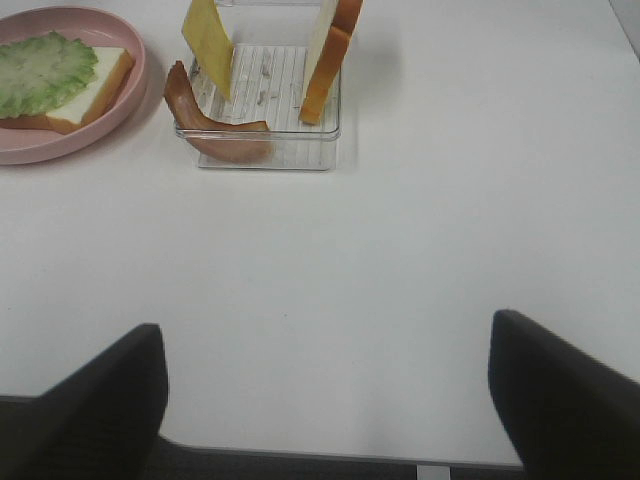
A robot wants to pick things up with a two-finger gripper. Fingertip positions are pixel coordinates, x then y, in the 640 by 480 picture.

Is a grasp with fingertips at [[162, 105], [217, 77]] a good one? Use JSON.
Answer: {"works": false, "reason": "off_balance"}

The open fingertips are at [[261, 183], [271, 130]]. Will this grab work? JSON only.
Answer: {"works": true}

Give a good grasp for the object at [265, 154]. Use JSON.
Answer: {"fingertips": [[225, 166], [229, 122]]}

